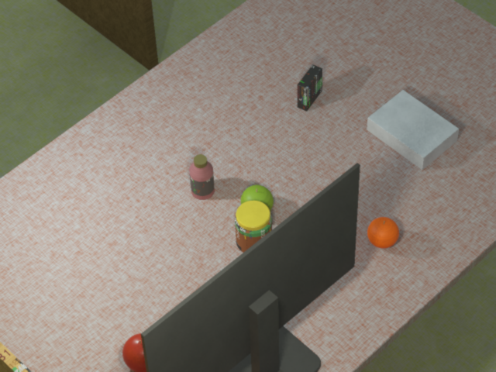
- depth at the bottle at (201, 178): 3.23 m
- point-to-point distance the jar at (252, 223)–the box at (309, 87): 0.44 m
- depth at the jar at (252, 223): 3.11 m
- the surface at (315, 110) distance from the surface at (259, 222): 0.44 m
- camera-to-box at (309, 87) distance: 3.40 m
- 3D dist the surface at (246, 195) to the bottle at (201, 178): 0.11 m
